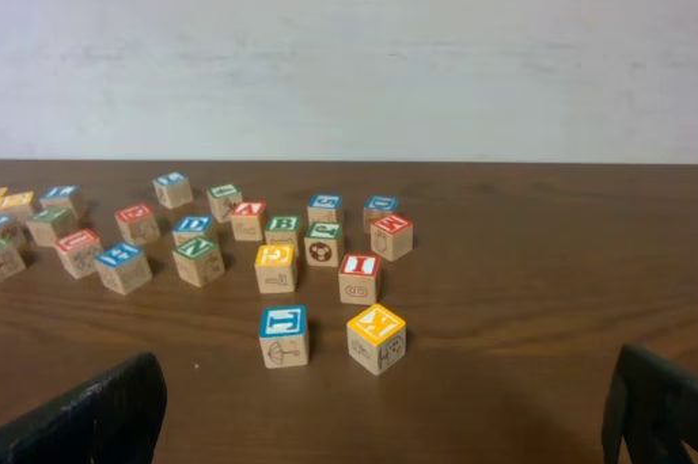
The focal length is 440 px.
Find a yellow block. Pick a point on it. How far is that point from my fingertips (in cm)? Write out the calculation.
Where the fingertips would meet: at (380, 393), depth ≈ 9.5 cm
Yellow block: at (378, 322), depth ≈ 30.6 cm
Ahead = object depth − fingertip depth = 30.6 − 9.5 = 21.1 cm
Right of the fingertips ≈ -0.2 cm
Down from the fingertips ≈ 2.8 cm
Total distance = √(ahead² + right² + down²) = √(21.1² + (-0.2)² + 2.8²) = 21.3 cm
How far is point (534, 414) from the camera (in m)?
0.278
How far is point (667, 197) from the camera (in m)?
0.523
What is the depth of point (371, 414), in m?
0.279
